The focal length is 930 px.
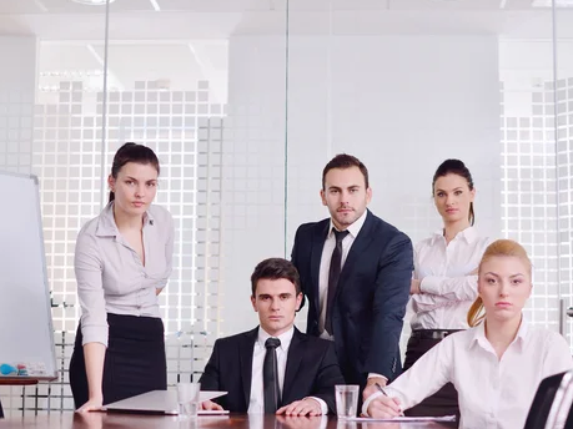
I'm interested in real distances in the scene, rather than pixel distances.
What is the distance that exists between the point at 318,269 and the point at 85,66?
2573mm

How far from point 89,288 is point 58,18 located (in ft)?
8.84

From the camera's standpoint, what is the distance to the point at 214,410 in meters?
2.56

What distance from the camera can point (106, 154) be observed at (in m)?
5.19

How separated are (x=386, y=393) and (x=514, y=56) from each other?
304 cm

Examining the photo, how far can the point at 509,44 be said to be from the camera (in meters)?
5.08

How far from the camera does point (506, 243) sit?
2.51 metres

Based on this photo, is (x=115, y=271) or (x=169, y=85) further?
(x=169, y=85)

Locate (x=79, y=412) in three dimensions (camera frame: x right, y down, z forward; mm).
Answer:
(-576, 550, 2602)

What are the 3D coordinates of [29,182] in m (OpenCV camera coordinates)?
(-1.16, -0.14, 4.26)

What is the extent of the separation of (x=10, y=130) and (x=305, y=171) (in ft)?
5.51

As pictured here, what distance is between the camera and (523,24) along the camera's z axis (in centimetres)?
510

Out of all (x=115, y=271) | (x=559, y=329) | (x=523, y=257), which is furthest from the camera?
(x=559, y=329)

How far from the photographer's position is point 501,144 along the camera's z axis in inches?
195

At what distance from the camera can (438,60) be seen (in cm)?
506

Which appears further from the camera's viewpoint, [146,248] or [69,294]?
[69,294]

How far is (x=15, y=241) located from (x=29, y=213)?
0.52 ft

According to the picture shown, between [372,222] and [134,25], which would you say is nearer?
[372,222]

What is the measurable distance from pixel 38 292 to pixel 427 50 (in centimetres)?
243

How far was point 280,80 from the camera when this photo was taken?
5099 mm

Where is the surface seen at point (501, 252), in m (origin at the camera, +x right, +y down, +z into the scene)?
(0.58, 0.10, 2.49)

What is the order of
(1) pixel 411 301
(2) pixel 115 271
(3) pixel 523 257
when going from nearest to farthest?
(3) pixel 523 257 → (2) pixel 115 271 → (1) pixel 411 301

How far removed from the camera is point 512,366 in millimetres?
2484
